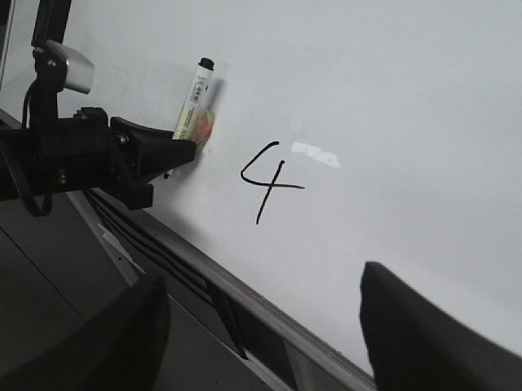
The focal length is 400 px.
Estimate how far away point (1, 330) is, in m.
1.096
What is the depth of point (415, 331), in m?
0.080
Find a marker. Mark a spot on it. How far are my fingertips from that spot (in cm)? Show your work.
Where the fingertips would meet: pixel (266, 295), depth ≈ 11.7 cm
Marker: pixel (188, 120), depth ≈ 39.1 cm
Forward = object depth − fingertip depth = 39.1 − 11.7 = 27.4 cm
Right of the fingertips ≈ -7.5 cm
Down from the fingertips ≈ -9.7 cm
Total distance = √(forward² + right² + down²) = √(27.4² + (-7.5)² + (-9.7)²) = 30.0 cm
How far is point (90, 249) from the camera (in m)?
1.183
